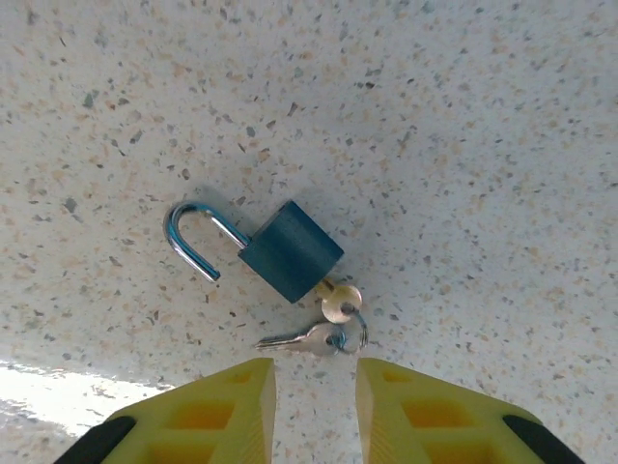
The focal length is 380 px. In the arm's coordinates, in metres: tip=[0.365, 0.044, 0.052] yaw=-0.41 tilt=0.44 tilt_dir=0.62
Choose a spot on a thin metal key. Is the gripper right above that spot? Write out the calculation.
Thin metal key: at (323, 337)
Going straight down, the gripper lands at: (288, 325)
Offset right in the image ≈ 0.012 m
Offset up in the image ≈ -0.006 m
Image right, in the arm's axes = (cos(yaw), sin(yaw)) = (cos(-0.41), sin(-0.41)) = (0.917, -0.399)
Image up, in the arm's axes = (-sin(yaw), cos(yaw)) = (0.399, 0.917)
Move = offset right × image right + offset up × image up = 0.012 × (0.917, -0.399) + (-0.006) × (0.399, 0.917) = (0.009, -0.010) m
Goal = tip + move = (0.365, 0.044) + (0.009, -0.010) = (0.374, 0.034) m
Distance to move = √(0.009² + (-0.010)²) = 0.013 m
Lined up (within 0.02 m)? 0.013 < 0.02, so yes
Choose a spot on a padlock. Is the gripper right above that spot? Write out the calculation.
Padlock: at (291, 251)
Going straight down, the gripper lands at: (288, 325)
Offset right in the image ≈ 0.000 m
Offset up in the image ≈ 0.028 m
Image right, in the arm's axes = (cos(yaw), sin(yaw)) = (cos(-0.41), sin(-0.41)) = (0.917, -0.399)
Image up, in the arm's axes = (-sin(yaw), cos(yaw)) = (0.399, 0.917)
Move = offset right × image right + offset up × image up = 0.000 × (0.917, -0.399) + 0.028 × (0.399, 0.917) = (0.011, 0.026) m
Goal = tip + move = (0.365, 0.044) + (0.011, 0.026) = (0.376, 0.070) m
Distance to move = √(0.011² + 0.026²) = 0.028 m
Lined up (within 0.02 m)? 0.028 ≥ 0.02, so no
